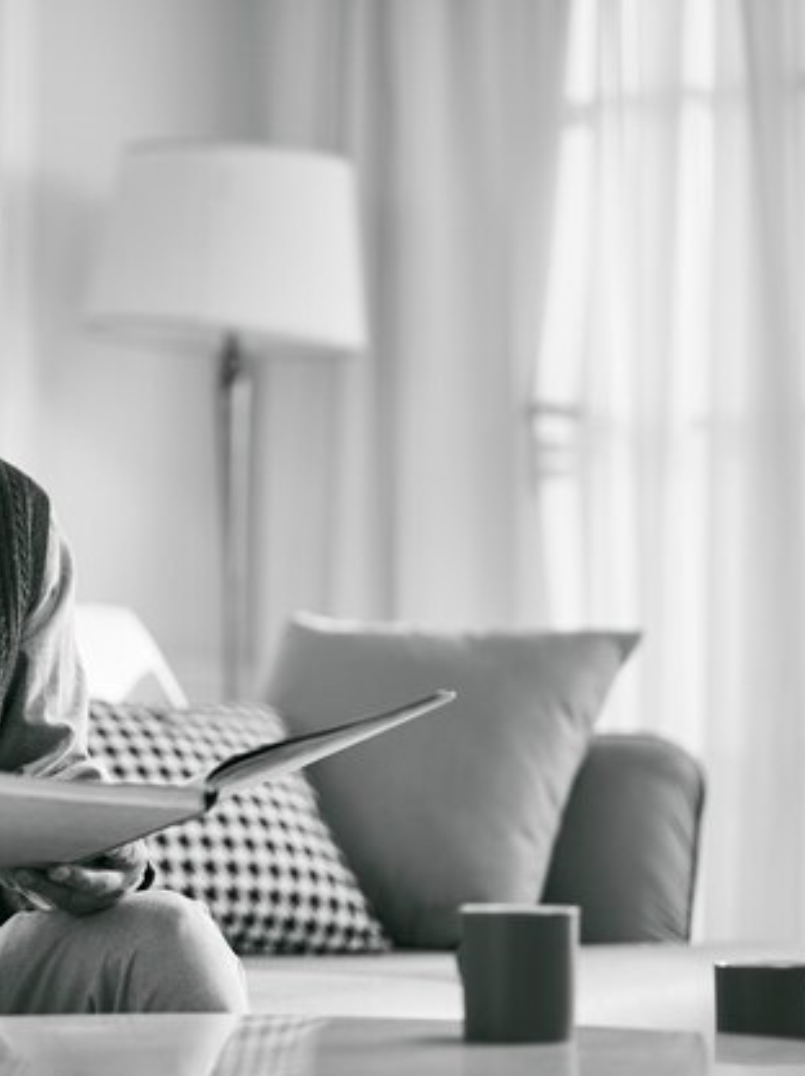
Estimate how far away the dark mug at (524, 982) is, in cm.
157.6
